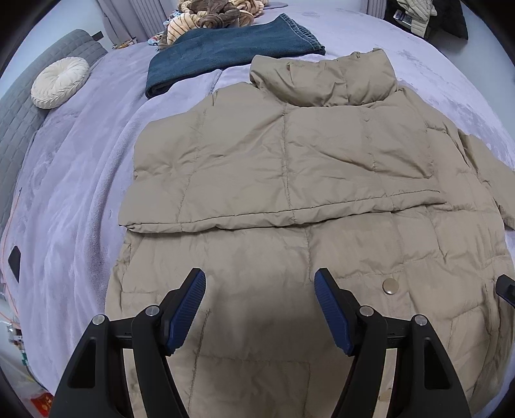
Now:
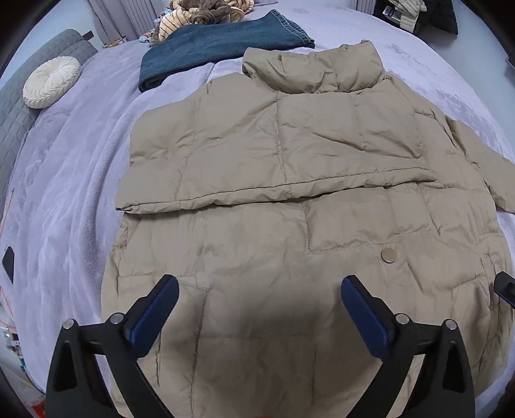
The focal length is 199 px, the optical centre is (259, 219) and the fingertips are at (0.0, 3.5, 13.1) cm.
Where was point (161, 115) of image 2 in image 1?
[165, 128]
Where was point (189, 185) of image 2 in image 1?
[191, 207]
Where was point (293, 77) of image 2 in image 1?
[301, 89]
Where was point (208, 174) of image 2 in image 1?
[210, 196]
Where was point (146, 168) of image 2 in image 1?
[149, 184]
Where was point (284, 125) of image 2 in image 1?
[291, 143]
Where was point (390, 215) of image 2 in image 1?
[396, 242]
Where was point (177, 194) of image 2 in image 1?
[178, 216]
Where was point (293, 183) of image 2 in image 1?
[297, 208]
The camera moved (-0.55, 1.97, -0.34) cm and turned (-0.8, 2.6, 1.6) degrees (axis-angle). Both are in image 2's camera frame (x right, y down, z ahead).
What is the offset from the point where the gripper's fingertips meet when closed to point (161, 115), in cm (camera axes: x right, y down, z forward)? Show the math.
Same point in image 1: (165, 128)
Lens distortion: too large to triangulate
Depth ~ 21.4 cm
Right of the camera ~ -12.9 cm
Down from the camera ~ -13.7 cm
From the fingertips = (right, down, depth) - fingertips = (-12.9, -13.7, 21.4) - (0.0, 3.5, 13.1) = (-12.9, -17.2, 8.3) cm
Is that point where the fingertips would close? no
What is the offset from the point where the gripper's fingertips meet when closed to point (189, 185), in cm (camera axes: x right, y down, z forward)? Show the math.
Same point in image 1: (191, 207)
Lens distortion: too large to triangulate
Depth ~ 17.5 cm
Right of the camera ~ -6.4 cm
Down from the camera ~ -3.2 cm
From the fingertips = (right, down, depth) - fingertips = (-6.4, -3.2, 17.5) - (0.0, 3.5, 13.1) = (-6.4, -6.7, 4.4) cm
Is that point where the fingertips would close? no
